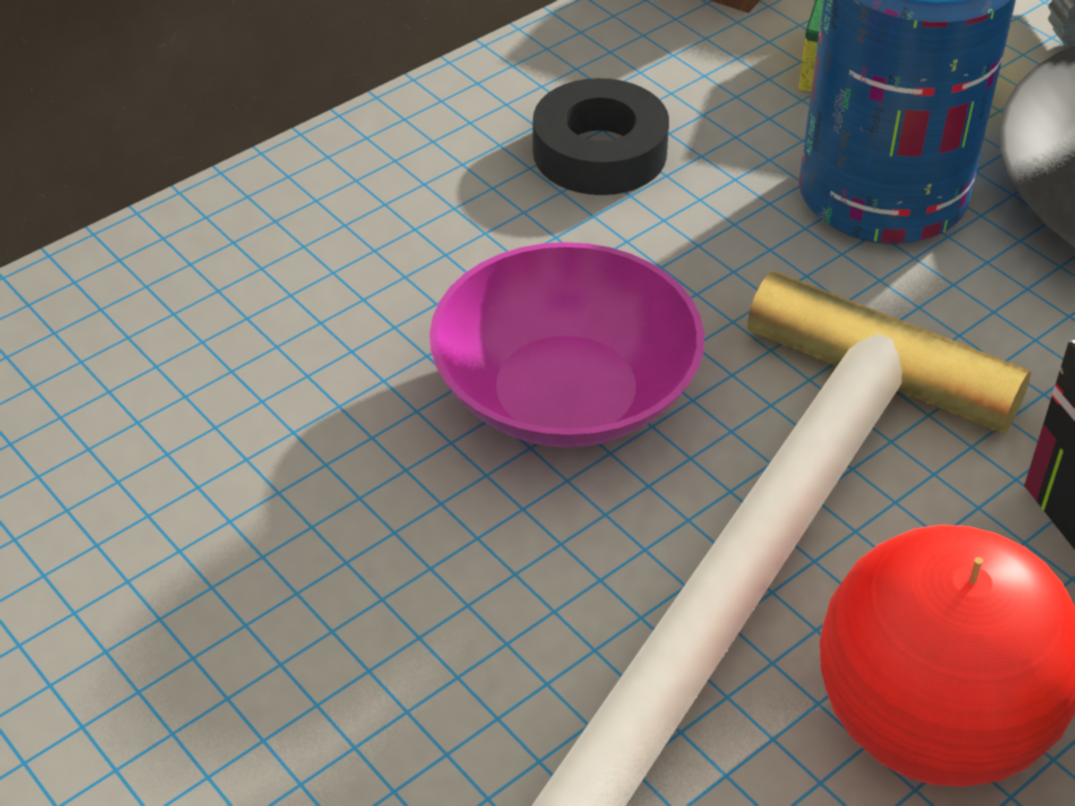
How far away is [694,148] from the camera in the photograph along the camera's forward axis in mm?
811

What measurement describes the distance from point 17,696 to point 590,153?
0.341 metres

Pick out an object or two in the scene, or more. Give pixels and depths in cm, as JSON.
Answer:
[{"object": "hammer", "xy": [776, 514], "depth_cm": 62.7}]

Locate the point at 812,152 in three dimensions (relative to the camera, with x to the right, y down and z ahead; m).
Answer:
(0.119, -0.108, 0.754)

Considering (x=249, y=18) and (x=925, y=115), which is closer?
(x=925, y=115)

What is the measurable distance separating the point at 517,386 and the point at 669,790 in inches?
7.42

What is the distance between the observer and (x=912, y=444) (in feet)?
2.243

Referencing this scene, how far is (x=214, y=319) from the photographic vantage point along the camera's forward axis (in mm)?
732

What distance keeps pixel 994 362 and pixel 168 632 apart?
327 millimetres

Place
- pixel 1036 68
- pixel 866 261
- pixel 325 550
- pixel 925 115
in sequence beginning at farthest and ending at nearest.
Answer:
pixel 1036 68, pixel 866 261, pixel 925 115, pixel 325 550

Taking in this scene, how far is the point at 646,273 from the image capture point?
2.318 feet

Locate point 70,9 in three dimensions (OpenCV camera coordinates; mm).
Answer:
(-230, -194, 863)

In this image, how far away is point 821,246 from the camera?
2.505 ft

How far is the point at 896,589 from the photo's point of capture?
544mm

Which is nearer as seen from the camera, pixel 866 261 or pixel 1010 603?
pixel 1010 603

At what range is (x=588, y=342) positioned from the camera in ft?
2.352

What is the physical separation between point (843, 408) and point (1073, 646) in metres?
0.149

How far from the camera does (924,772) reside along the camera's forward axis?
548 mm
